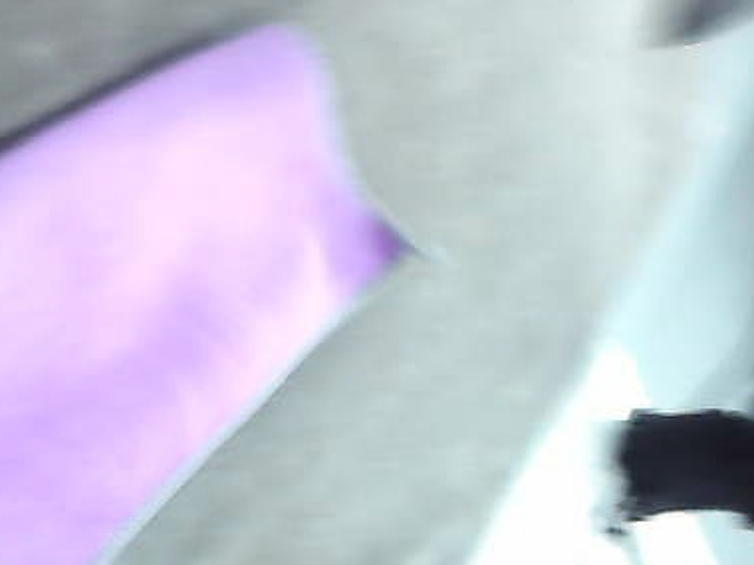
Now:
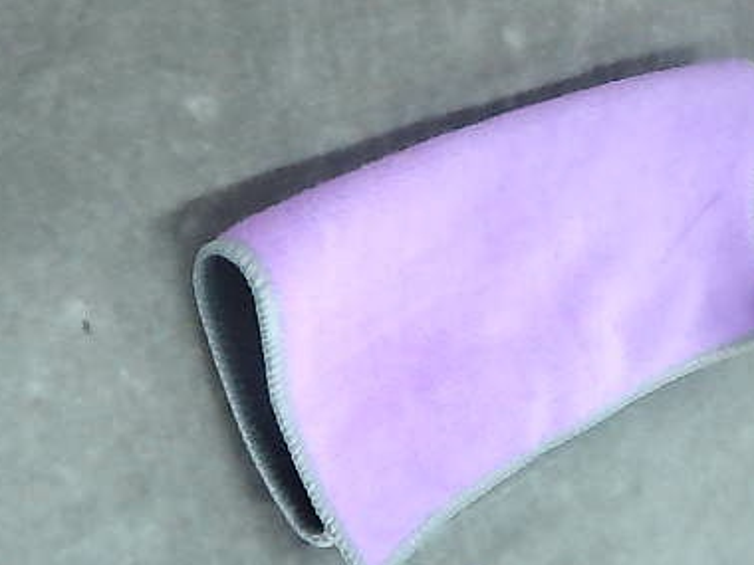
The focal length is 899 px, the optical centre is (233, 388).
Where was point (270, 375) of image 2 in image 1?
out of view
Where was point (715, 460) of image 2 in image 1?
[383, 401]
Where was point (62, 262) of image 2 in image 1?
out of view
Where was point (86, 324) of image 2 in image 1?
out of view
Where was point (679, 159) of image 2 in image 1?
[255, 131]
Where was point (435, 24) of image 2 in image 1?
out of view
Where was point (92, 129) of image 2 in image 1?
out of view
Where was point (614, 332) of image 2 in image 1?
[241, 312]
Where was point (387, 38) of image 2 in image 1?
out of view
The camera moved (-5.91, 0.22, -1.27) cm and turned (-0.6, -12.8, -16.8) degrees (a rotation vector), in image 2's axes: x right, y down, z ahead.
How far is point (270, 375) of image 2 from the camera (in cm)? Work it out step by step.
Same point in image 1: out of view, so can't triangulate
Depth ~ 24.7 cm
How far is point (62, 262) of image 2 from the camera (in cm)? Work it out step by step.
Same point in image 1: out of view, so can't triangulate
Depth ~ 23.8 cm
